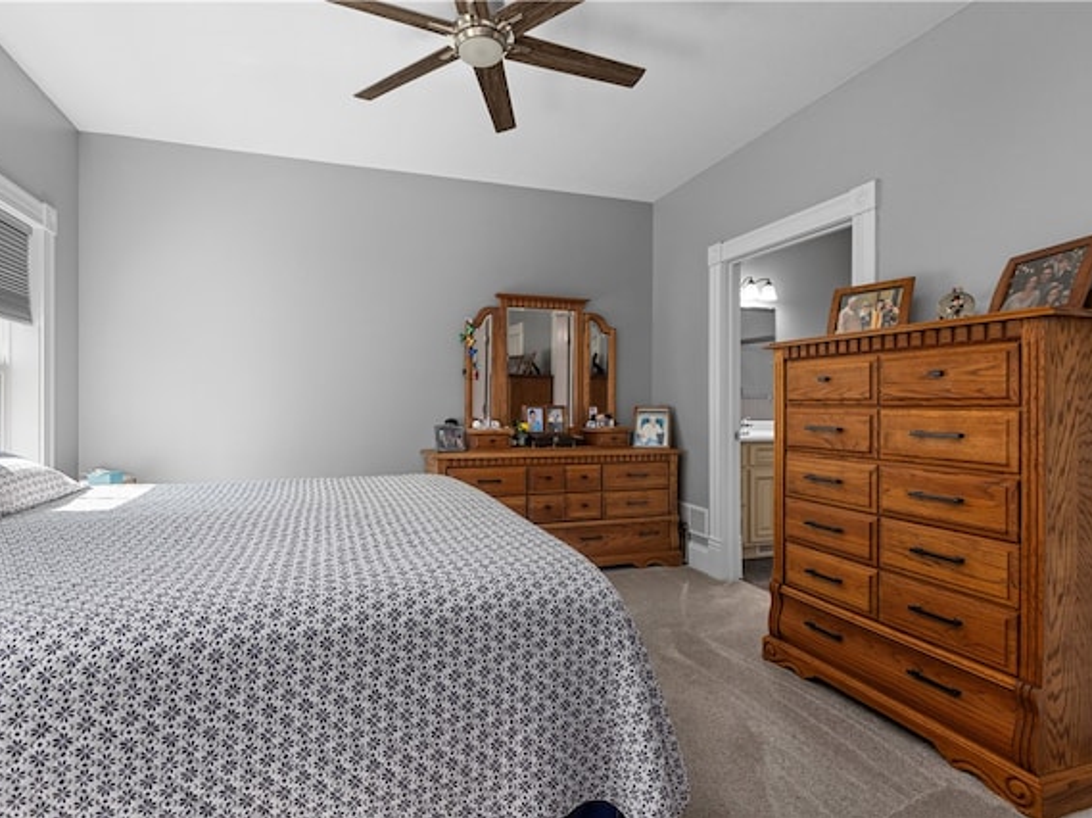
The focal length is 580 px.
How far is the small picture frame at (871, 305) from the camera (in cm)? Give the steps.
Endpoints: (829, 313), (911, 300)
Real size ≈ 35.7 cm
Apparent size = √((911 − 829)² + (313 − 300)²) = 83 px
Distance = focal length × real size / apparent size = 580 × 35.7 / 83 = 249.5 cm
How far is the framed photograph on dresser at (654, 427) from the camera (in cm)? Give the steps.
Endpoints: (652, 407), (652, 447)
Real size ≈ 29.3 cm
Apparent size = 447 − 407 = 40 px
Distance = focal length × real size / apparent size = 580 × 29.3 / 40 = 424.9 cm
